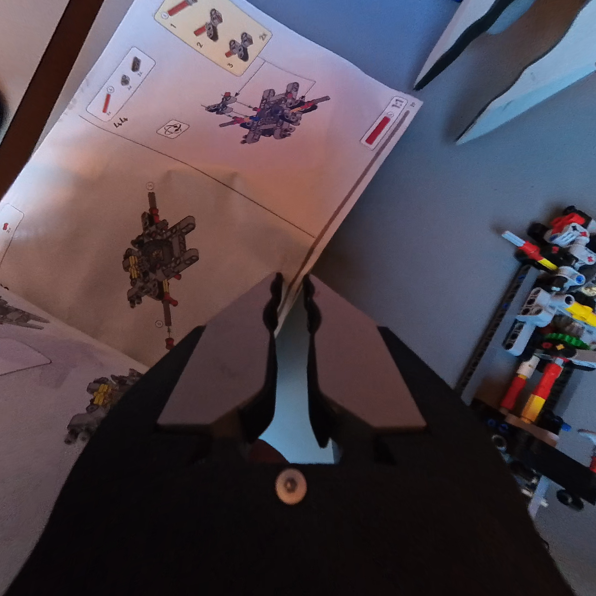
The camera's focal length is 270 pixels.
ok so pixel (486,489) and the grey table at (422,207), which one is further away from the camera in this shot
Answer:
The grey table at (422,207) sits farther back.
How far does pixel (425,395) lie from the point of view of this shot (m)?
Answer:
I'd estimate 0.071 metres.
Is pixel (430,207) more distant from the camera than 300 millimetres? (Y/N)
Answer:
N
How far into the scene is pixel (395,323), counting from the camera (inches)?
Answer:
Roughly 7.6 inches from the viewpoint.
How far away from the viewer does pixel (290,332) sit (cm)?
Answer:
It's 18.3 centimetres away.
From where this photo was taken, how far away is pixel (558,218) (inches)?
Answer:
It's about 7.8 inches away.
